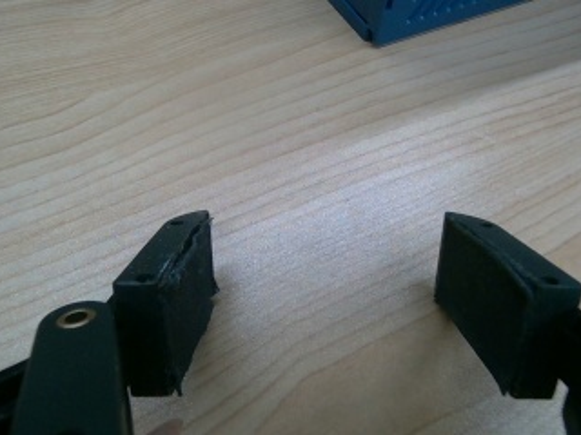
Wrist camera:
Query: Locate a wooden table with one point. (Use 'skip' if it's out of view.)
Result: column 175, row 109
